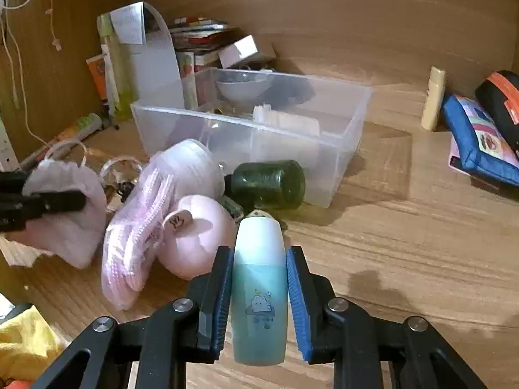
Can you estimate how wide the white cap actually is?
=> 0.9 inches.
In the real world, how wide is the dark green jar?
=> 1.6 inches.
In this image, which is closer: the cream tube or the white cap?
=> The white cap.
